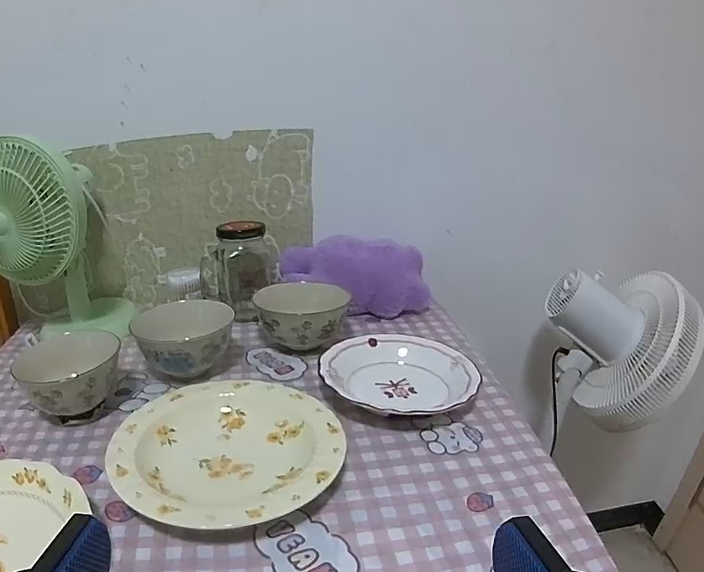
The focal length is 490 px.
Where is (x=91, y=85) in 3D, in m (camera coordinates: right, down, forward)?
(-0.400, -0.345, 0.660)

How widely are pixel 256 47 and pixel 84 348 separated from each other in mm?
512

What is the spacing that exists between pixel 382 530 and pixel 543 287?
2.195 feet

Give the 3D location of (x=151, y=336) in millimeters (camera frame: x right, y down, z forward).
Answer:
(-240, 55, 549)

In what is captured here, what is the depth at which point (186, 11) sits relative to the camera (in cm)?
65.1

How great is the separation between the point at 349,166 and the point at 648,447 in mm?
1031

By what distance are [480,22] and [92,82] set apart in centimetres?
63.0

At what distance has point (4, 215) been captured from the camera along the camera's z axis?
0.50m

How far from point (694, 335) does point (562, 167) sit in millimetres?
369

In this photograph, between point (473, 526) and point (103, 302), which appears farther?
point (103, 302)

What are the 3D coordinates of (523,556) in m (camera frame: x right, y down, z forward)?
(0.039, 0.056, 0.089)

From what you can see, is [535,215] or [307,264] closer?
[307,264]

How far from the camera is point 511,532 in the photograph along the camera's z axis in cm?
9.7

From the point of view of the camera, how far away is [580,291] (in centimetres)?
68.7

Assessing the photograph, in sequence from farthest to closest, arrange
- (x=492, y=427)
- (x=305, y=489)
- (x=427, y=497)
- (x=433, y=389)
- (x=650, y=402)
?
(x=650, y=402) > (x=433, y=389) > (x=492, y=427) > (x=427, y=497) > (x=305, y=489)

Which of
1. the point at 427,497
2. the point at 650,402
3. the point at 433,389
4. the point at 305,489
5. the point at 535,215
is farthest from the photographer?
the point at 535,215

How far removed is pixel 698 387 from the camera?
1.03m

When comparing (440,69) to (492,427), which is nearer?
(492,427)

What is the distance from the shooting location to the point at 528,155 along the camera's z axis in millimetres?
799

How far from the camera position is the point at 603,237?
865 millimetres

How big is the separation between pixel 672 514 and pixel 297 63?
1.44 metres

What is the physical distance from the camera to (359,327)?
2.290 feet

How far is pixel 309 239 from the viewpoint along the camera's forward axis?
79.7 centimetres
